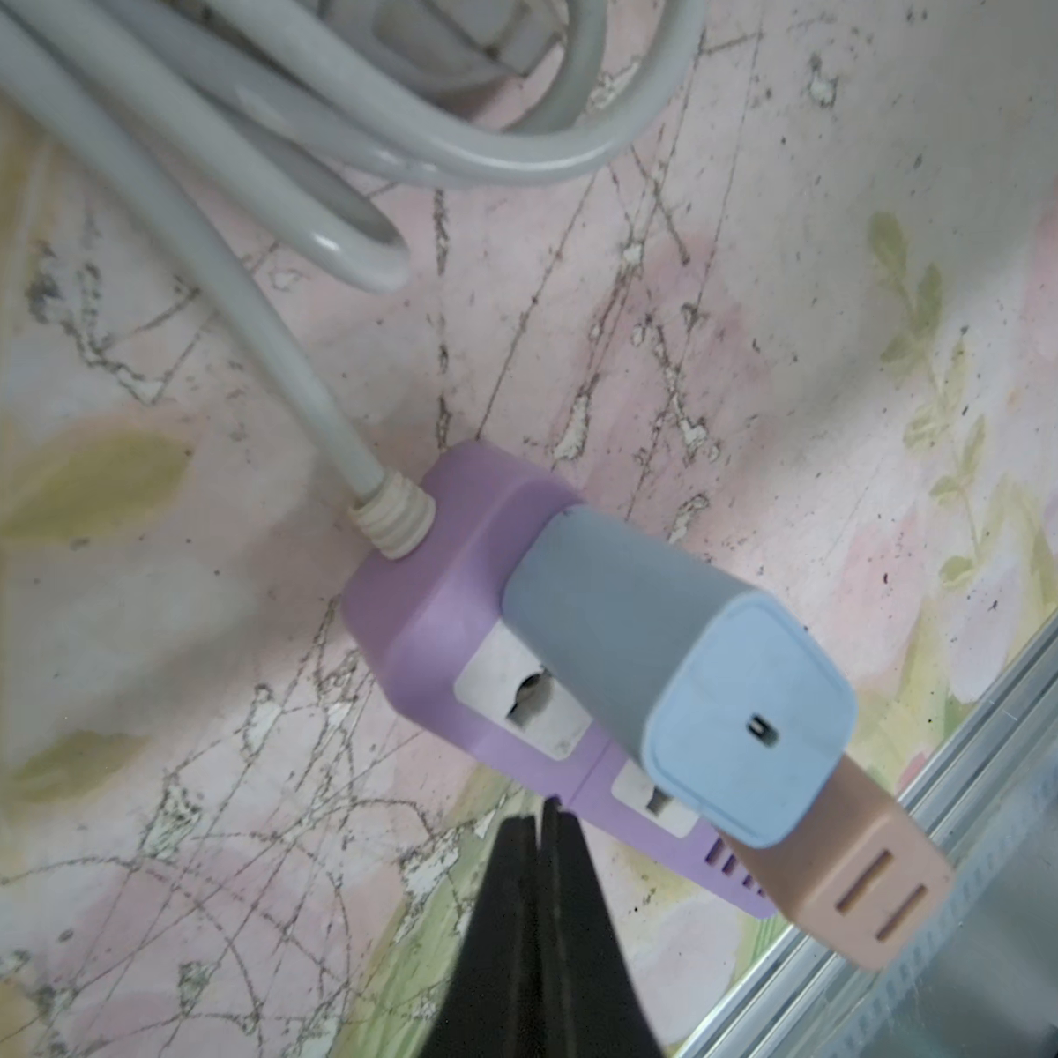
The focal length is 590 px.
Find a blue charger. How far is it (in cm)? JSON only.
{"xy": [686, 659], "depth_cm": 8.1}
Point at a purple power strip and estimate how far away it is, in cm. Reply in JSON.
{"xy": [421, 604], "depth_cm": 10.2}
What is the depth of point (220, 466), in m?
0.108
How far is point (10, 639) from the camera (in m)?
0.099
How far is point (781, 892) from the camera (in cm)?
10.1
